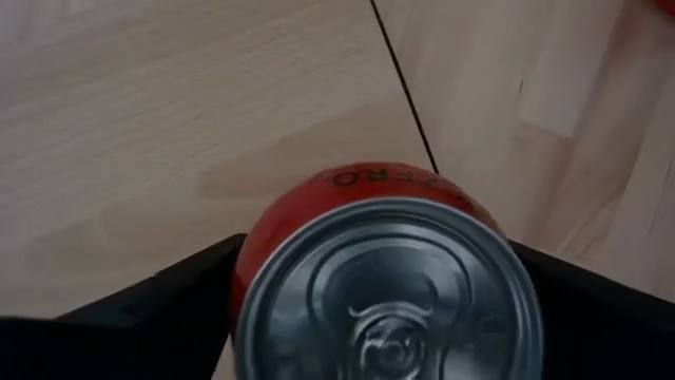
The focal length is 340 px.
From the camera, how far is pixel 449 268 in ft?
0.234

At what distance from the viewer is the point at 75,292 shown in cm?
17.7

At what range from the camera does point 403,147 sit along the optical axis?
0.596 ft

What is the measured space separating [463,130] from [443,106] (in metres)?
0.021

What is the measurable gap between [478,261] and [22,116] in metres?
0.216

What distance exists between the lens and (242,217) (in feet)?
0.589

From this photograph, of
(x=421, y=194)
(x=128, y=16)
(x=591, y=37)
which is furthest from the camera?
(x=591, y=37)

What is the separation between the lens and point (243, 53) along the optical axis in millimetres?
173

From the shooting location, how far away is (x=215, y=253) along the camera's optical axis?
0.088 meters

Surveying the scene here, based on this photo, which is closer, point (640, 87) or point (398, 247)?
point (398, 247)

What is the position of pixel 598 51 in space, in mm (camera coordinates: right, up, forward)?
(175, 96, 229)

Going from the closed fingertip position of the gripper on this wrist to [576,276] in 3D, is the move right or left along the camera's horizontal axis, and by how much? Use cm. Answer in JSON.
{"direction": "right", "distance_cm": 4.3}

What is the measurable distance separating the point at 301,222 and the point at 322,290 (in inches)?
0.59

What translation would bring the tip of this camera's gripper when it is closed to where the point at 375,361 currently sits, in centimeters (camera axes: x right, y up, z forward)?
(-0.2, -1.7, -3.8)

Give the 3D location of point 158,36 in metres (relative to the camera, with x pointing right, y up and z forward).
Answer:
(-0.090, 0.078, 0.169)

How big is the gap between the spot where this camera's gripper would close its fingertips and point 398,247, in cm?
4.1

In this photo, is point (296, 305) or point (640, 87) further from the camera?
point (640, 87)

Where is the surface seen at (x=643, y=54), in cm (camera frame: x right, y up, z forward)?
(20.7, 9.5, 23.1)

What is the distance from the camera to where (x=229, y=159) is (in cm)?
17.7

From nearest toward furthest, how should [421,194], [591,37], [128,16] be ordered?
1. [421,194]
2. [128,16]
3. [591,37]

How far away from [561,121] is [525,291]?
207mm

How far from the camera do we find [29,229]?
0.173 meters

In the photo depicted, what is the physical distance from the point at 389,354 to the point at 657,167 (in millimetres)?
276

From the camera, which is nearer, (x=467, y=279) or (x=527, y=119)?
(x=467, y=279)

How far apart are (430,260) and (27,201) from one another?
0.670ft

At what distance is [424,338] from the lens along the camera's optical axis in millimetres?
72

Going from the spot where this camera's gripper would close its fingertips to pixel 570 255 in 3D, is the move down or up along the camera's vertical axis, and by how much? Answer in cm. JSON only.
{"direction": "down", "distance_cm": 2.6}
